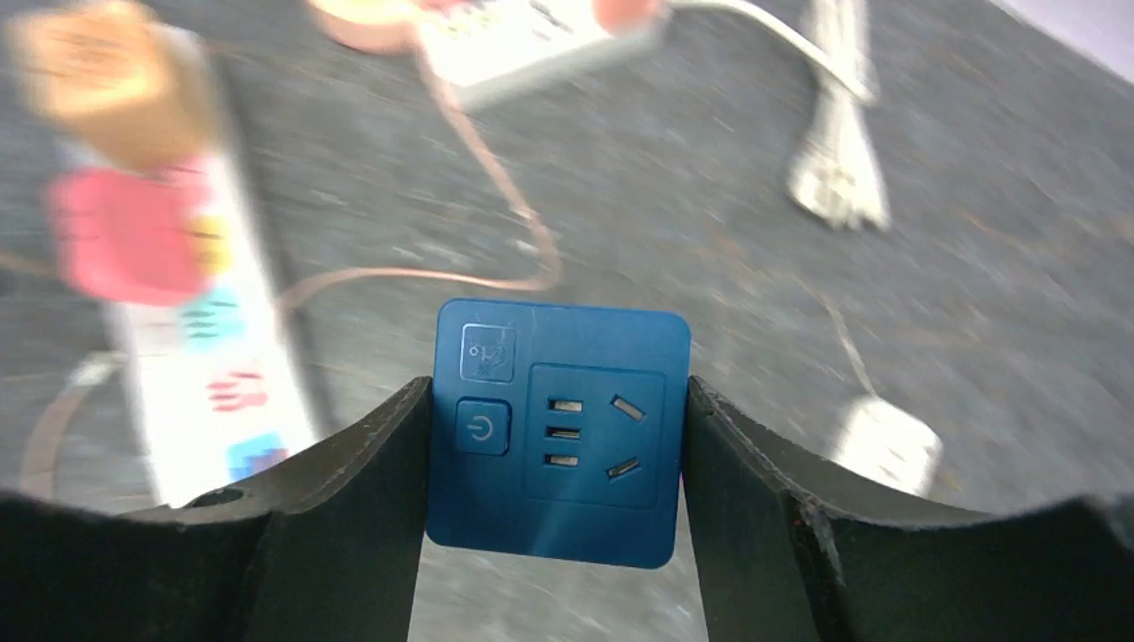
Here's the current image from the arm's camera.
**Question:** For my lab report, what is the width of the blue plug at pixel column 560, row 377?
**Answer:** 5.7 centimetres.

